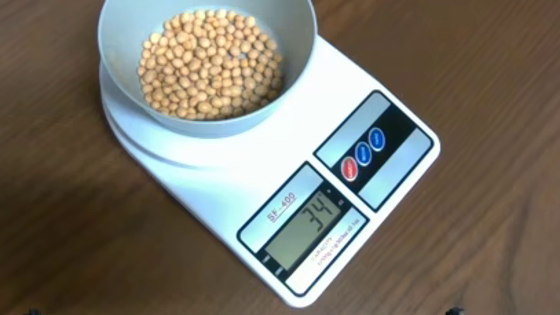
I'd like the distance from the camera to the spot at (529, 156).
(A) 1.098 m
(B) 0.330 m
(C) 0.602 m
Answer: (B)
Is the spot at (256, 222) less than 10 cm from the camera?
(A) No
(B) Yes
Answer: (A)
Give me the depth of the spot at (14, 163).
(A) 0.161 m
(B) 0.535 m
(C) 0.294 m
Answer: (C)
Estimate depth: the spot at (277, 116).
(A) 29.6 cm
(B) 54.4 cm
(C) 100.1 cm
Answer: (A)
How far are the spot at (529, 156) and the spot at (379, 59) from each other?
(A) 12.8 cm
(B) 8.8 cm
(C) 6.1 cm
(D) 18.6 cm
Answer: (A)
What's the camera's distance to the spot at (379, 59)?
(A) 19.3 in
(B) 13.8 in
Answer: (B)
